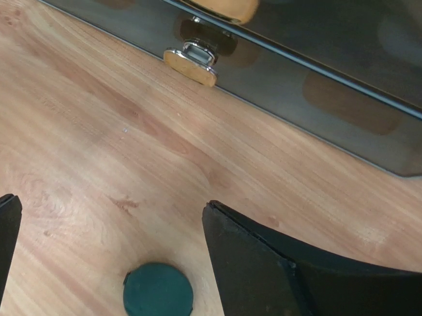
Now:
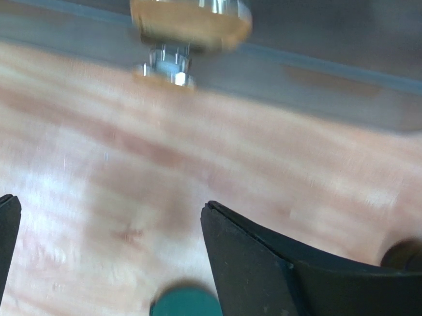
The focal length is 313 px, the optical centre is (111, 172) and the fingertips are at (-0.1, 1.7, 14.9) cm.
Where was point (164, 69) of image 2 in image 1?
[192, 58]
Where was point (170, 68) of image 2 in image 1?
[198, 58]
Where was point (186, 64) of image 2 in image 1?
[212, 59]
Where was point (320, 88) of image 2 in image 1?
[332, 118]
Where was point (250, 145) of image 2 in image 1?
[256, 154]
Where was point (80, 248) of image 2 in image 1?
[79, 205]
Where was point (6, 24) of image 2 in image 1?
[72, 2]
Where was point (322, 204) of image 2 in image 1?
[311, 224]
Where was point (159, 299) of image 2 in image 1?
[136, 270]
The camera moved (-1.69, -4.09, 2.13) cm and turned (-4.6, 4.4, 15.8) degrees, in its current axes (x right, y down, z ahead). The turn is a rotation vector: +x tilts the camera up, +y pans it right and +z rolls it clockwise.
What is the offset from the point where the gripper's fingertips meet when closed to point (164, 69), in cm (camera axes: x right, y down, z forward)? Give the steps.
In image 1: (192, 58)
Lens distortion: small
With the camera's turn undone = (192, 58) rotated by (4.6, -4.4, -15.8) degrees = (131, 15)
Parallax in y = 15 - 69 = -54 px
Pixels from centre = 15 - 172 = -157 px
Depth = (focal length * move down - pixels from centre * move ahead) / parallax = (313 * (-4.09) - (-157) * 2.13) / (-54) = (-1280.17 - (-334.41)) / (-54) = -945.76 / (-54) = 17.5 cm
Right of the camera = (x - centre x) * depth / focal length = (164 - 111) * 17.5 / 313 = 3.0 cm
Down from the camera = (y - centre y) * depth / focal length = (69 - 172) * 17.5 / 313 = -5.8 cm
Offset = (right, down, depth) - fingertips = (3.0, -5.8, 17.5) - (-0.1, 1.7, 14.9) = (3.1, -7.5, 2.6) cm
Would closing now pinch that exact spot? no
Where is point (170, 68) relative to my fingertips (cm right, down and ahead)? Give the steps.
In image 1: (198, 58)
Lens distortion: small
With the camera's turn undone = (198, 58) rotated by (4.6, -4.4, -15.8) degrees = (137, 14)
Parallax in y = 14 - 68 = -54 px
Pixels from centre = 14 - 172 = -158 px
Depth = (focal length * move down - pixels from centre * move ahead) / parallax = (313 * (-4.09) - (-158) * 2.13) / (-54) = (-1280.17 - (-336.54)) / (-54) = -943.63 / (-54) = 17.5 cm
Right of the camera = (x - centre x) * depth / focal length = (170 - 111) * 17.5 / 313 = 3.3 cm
Down from the camera = (y - centre y) * depth / focal length = (68 - 172) * 17.5 / 313 = -5.8 cm
Offset = (right, down, depth) - fingertips = (3.3, -5.8, 17.5) - (-0.1, 1.7, 14.9) = (3.4, -7.5, 2.6) cm
Would closing now pinch that exact spot? no
